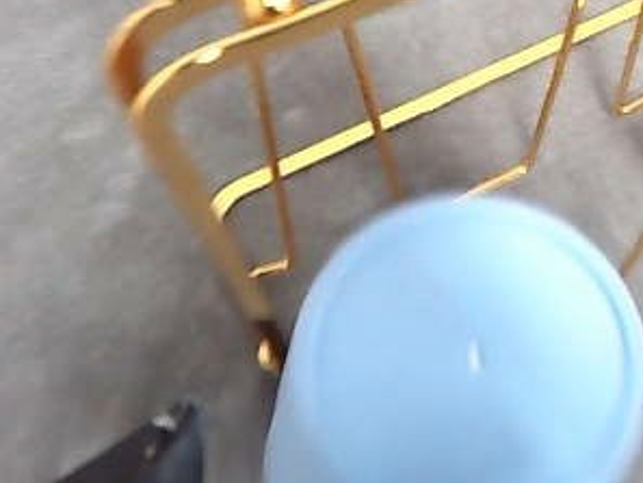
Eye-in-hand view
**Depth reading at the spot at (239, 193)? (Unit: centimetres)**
About 33.1cm from the camera.

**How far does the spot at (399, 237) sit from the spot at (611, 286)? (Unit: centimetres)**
Roughly 3.6cm.

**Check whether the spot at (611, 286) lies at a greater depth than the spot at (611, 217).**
no

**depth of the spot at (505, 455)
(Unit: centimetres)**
Somewhere near 14.8cm.

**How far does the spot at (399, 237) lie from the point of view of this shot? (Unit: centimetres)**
Somewhere near 16.2cm.

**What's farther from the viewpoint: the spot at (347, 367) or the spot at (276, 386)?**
Farther: the spot at (276, 386)

